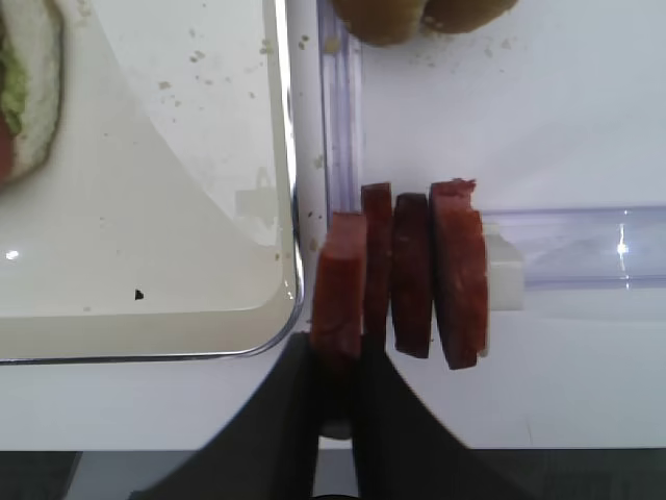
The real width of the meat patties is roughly 0.013 metres.
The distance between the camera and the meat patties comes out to 0.160 metres.
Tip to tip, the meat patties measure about 0.055 metres.
